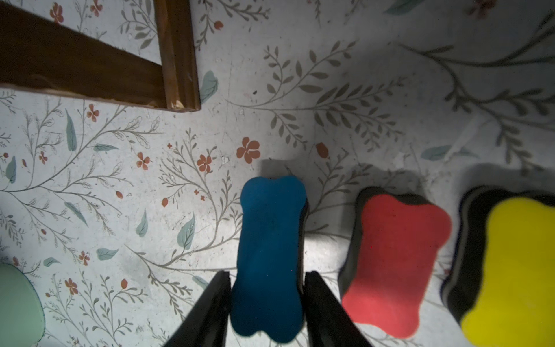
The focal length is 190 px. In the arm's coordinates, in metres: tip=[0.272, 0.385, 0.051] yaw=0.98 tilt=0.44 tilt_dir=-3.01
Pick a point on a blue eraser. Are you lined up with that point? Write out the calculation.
Blue eraser: at (266, 306)
Spot straight below the gripper: (270, 281)
Error right in the picture ~ 0.003 m
Error up in the picture ~ -0.002 m
Picture right, in the arm's axes = (cos(yaw), sin(yaw)) = (cos(0.98), sin(0.98)) = (0.557, 0.830)
Picture up, in the arm's axes = (-sin(yaw), cos(yaw)) = (-0.830, 0.557)
Move = error right * picture right + error up * picture up = 0.003 * (0.557, 0.830) + (-0.002) * (-0.830, 0.557) = (0.003, 0.001) m
New position = tip + move = (0.272, 0.385) + (0.003, 0.001) = (0.275, 0.386) m
Distance to move = sqrt(0.003**2 + 0.001**2) = 0.003 m
Lined up (within 0.02 m)? 0.003 < 0.02, so yes
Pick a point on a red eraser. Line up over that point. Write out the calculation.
Red eraser: at (403, 227)
Spot straight below the gripper: (270, 281)
Error right in the picture ~ 0.061 m
Error up in the picture ~ 0.025 m
Picture right, in the arm's axes = (cos(yaw), sin(yaw)) = (cos(0.98), sin(0.98)) = (0.557, 0.830)
Picture up, in the arm's axes = (-sin(yaw), cos(yaw)) = (-0.830, 0.557)
Move = error right * picture right + error up * picture up = 0.061 * (0.557, 0.830) + 0.025 * (-0.830, 0.557) = (0.013, 0.065) m
New position = tip + move = (0.272, 0.385) + (0.013, 0.065) = (0.285, 0.450) m
Distance to move = sqrt(0.013**2 + 0.065**2) = 0.066 m
Lined up already (within 0.02 m)? 0.066 >= 0.02, so no
